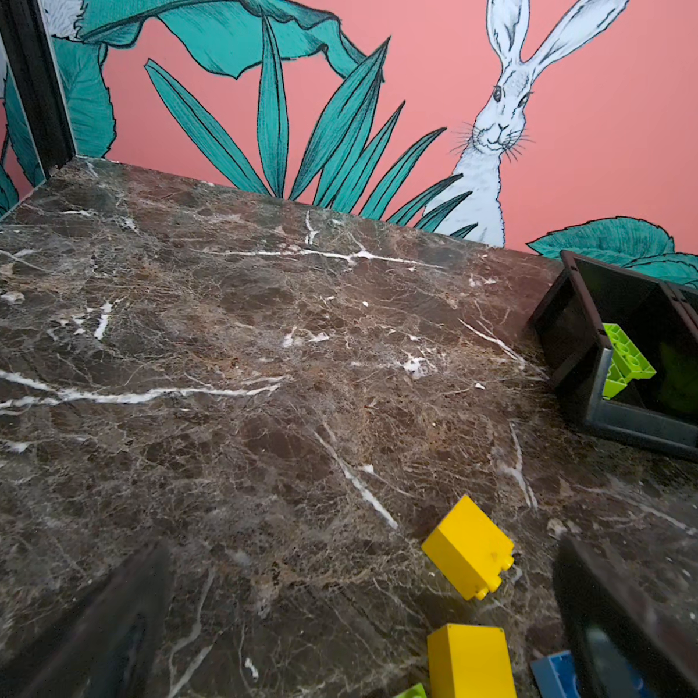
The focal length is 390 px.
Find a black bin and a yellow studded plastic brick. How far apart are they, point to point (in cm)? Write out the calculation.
Black bin: at (661, 417), depth ~ 32.6 cm
Yellow studded plastic brick: at (467, 546), depth ~ 23.2 cm
Offset across the image ~ 19.6 cm
Depth offset = 32.6 - 23.2 = 9.4 cm
Straight-line distance = sqrt(offset across the image**2 + depth offset**2) = sqrt(19.6**2 + 9.4**2) = 21.7 cm
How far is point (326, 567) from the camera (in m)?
0.236
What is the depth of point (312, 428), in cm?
29.7
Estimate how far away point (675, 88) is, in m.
0.476
